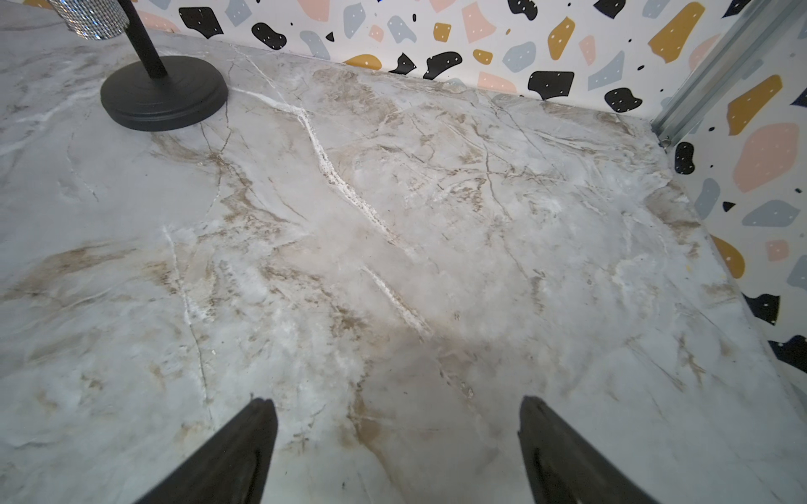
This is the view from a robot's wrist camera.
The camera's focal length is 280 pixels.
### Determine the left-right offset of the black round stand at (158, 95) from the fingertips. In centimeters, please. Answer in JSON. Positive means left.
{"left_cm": 23.9}

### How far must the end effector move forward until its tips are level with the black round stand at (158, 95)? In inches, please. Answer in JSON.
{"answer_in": 9.8}

